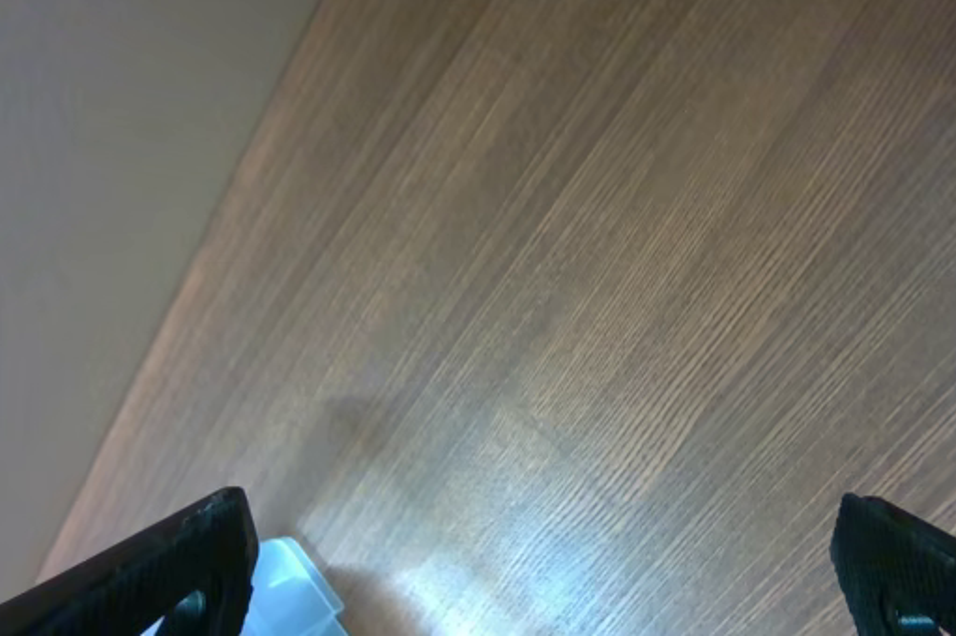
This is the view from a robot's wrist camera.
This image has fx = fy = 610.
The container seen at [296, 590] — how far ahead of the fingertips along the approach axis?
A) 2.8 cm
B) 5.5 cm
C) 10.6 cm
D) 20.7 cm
D
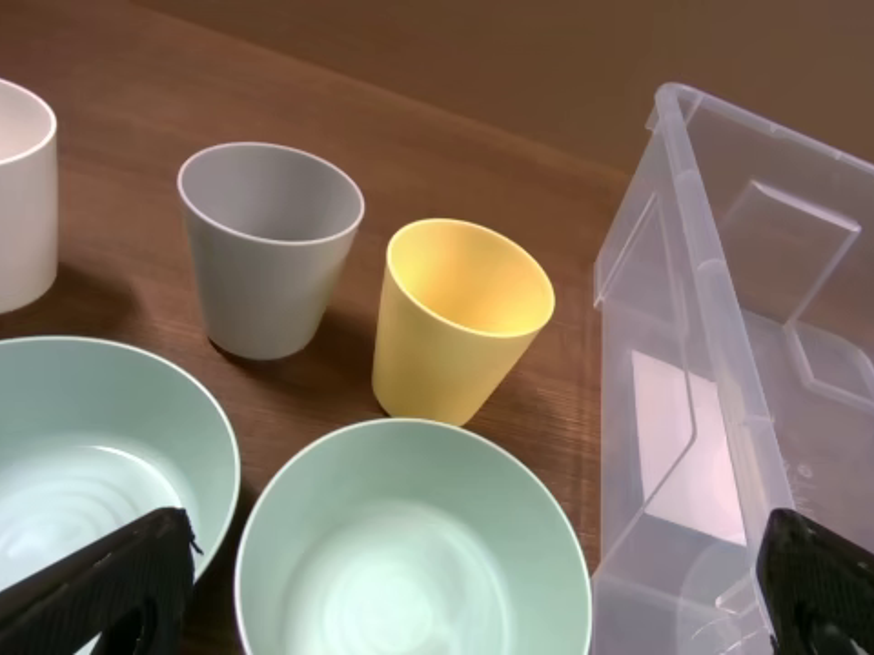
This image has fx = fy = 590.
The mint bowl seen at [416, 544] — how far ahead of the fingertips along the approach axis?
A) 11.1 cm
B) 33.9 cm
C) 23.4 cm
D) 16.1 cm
A
